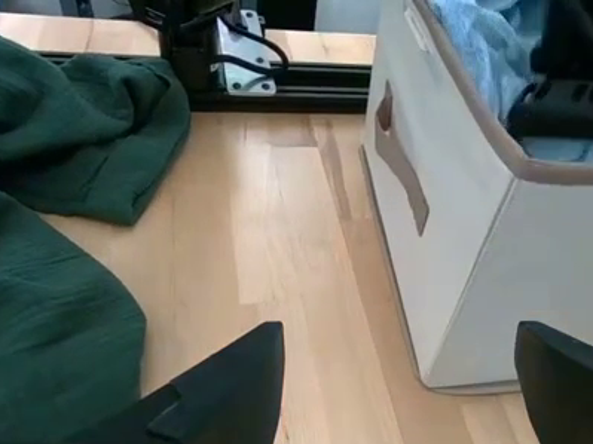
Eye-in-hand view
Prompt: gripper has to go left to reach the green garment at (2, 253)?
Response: yep

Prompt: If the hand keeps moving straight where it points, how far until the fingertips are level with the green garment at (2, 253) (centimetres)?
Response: 20.4 centimetres

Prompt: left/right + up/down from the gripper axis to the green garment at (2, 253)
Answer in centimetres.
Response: left 24.6 centimetres, down 4.8 centimetres

